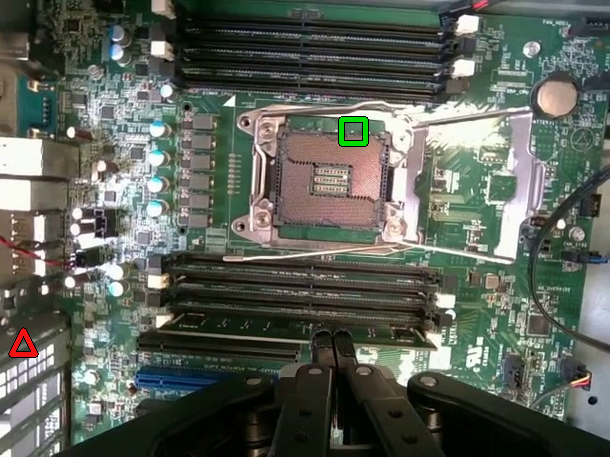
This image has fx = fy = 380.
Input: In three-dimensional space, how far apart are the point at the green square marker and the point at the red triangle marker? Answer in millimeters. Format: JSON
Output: {"result_mm": 196}
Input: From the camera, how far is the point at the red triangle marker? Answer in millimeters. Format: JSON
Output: {"result_mm": 181}
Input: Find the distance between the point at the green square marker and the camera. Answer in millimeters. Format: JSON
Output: {"result_mm": 197}
